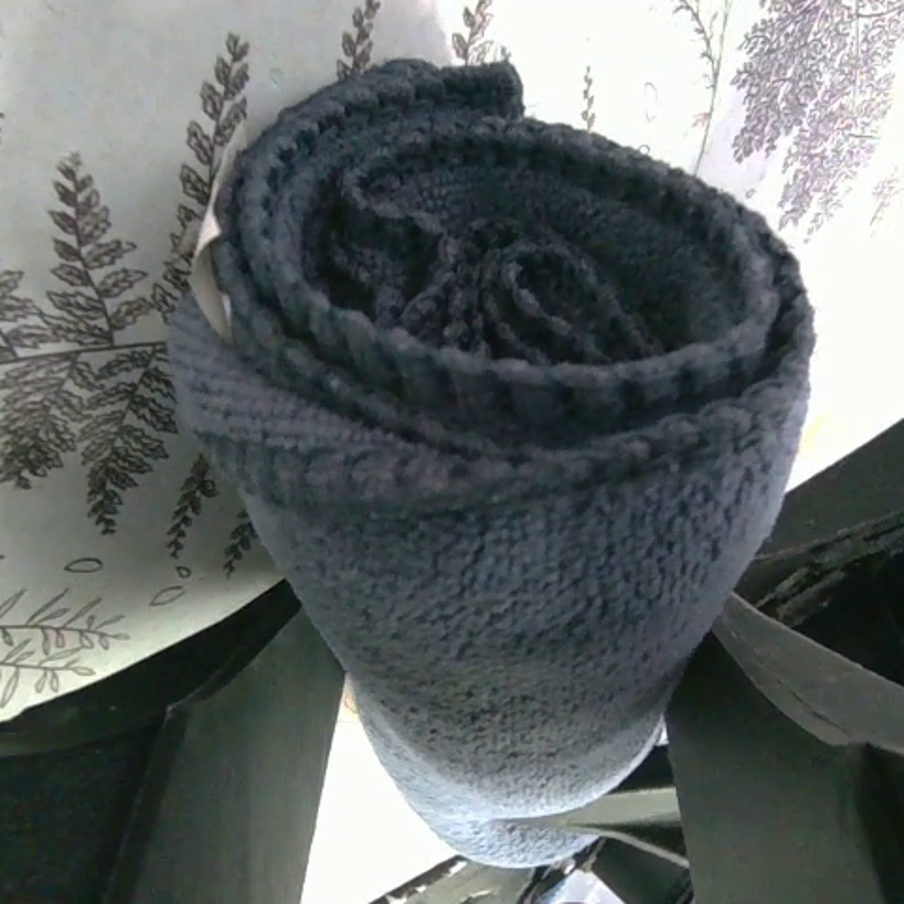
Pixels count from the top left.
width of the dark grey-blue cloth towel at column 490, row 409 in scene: 6 centimeters.
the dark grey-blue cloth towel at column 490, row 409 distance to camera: 7 centimeters.
